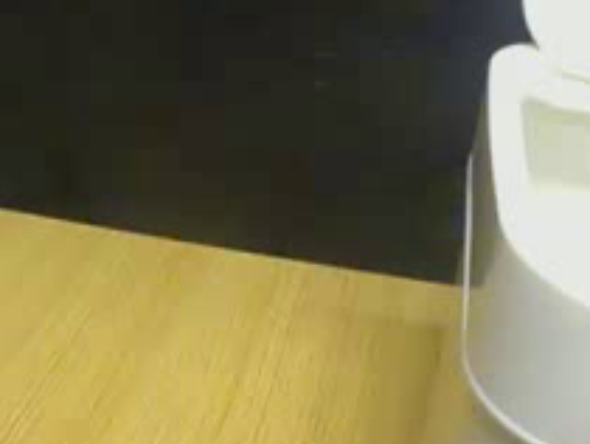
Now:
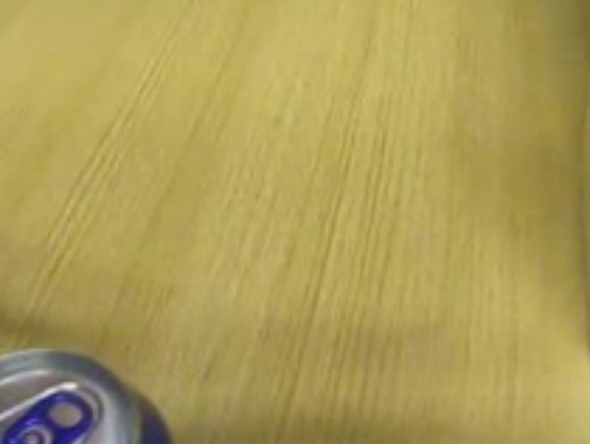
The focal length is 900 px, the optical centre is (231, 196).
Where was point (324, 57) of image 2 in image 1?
[183, 406]
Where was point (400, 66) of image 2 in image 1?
[251, 424]
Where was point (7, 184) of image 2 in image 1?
out of view
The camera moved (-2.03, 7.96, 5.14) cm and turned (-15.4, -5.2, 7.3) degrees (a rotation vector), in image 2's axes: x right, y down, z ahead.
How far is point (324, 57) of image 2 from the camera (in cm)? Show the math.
Same point in image 1: (183, 406)
Lens distortion: too large to triangulate
Depth by eye ≈ 45.7 cm
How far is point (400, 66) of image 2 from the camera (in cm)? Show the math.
Same point in image 1: (251, 424)
Lens distortion: too large to triangulate
Depth by eye ≈ 44.5 cm
